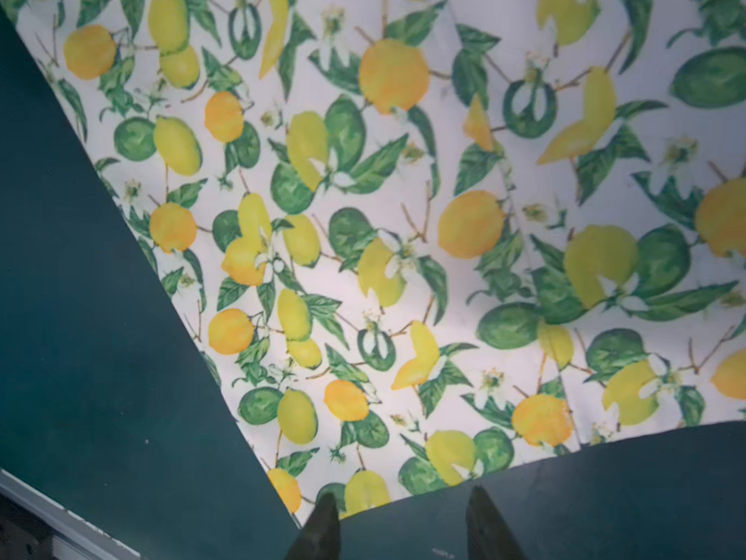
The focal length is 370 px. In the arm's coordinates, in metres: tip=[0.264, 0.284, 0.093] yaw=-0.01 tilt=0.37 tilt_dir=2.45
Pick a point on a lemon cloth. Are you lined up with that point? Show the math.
Lemon cloth: at (508, 230)
Spot straight below the gripper: (437, 387)
Error right in the image: about 0.025 m
Error up in the image: about 0.063 m
Image right, in the arm's axes = (cos(yaw), sin(yaw)) = (cos(-0.01), sin(-0.01)) = (1.000, -0.010)
Image up, in the arm's axes = (-sin(yaw), cos(yaw)) = (0.010, 1.000)
Move = error right * image right + error up * image up = 0.025 * (1.000, -0.010) + 0.063 * (0.010, 1.000) = (0.026, 0.063) m
Goal = tip + move = (0.264, 0.284) + (0.026, 0.063) = (0.290, 0.347) m
Length of the move = sqrt(0.026^2 + 0.063^2) = 0.068 m
Lined up (within 0.02 m)? 0.068 >= 0.02, so no
